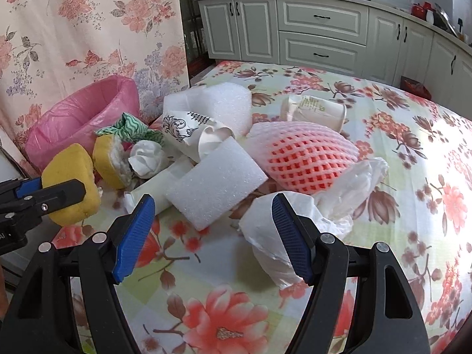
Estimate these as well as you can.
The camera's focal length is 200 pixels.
Q: To swap the sponge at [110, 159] and the white foam block at [227, 175], which way should someone at the camera slide the sponge, left or right? Format: JSON
A: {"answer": "right"}
Q: If things can only be pushed leftward in the camera's view, which of the white foam block at [227, 175] or the sponge should be pushed to widen the gap between them? Format: JSON
A: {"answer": "the sponge"}
